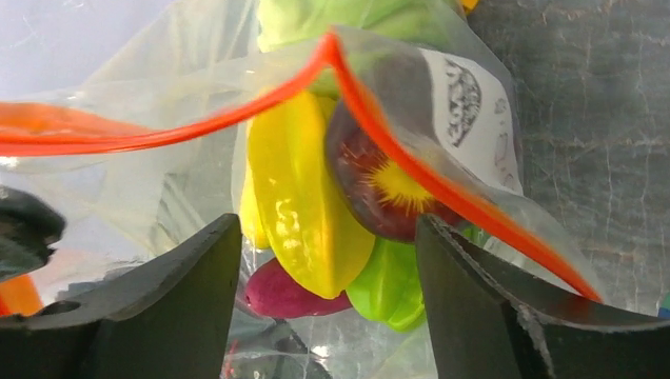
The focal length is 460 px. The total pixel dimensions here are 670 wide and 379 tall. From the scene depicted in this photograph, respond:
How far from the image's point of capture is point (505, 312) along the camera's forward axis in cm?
7.6

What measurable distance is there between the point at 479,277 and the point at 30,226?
0.099 metres

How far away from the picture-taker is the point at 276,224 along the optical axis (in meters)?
0.203

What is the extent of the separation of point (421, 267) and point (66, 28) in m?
0.594

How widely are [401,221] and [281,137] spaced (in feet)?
0.220

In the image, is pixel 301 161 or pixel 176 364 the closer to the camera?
pixel 176 364

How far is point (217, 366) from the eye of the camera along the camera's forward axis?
0.123 metres

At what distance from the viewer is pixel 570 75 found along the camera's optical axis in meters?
0.218

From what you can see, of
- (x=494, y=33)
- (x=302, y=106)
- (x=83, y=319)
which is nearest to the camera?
(x=83, y=319)

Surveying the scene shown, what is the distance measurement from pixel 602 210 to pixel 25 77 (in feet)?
2.067

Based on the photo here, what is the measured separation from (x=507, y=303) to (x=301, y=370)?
321 mm

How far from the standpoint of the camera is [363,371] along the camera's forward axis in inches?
12.43

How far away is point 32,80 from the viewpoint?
55.8 cm

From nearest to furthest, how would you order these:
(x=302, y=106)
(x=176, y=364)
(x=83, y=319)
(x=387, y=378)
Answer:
(x=83, y=319) → (x=176, y=364) → (x=302, y=106) → (x=387, y=378)

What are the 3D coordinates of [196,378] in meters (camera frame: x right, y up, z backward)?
(-0.032, -0.043, -0.105)

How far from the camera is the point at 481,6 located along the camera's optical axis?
0.862ft

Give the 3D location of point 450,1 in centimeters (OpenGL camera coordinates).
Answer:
(5.2, 8.4, -20.0)

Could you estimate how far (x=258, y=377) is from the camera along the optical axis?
16.29 inches

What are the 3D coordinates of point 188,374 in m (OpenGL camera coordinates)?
(-0.031, -0.039, -0.098)

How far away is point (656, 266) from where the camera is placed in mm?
185

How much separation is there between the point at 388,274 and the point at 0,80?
0.570 meters

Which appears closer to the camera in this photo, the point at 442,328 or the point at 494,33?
the point at 442,328

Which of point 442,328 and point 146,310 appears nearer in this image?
point 146,310
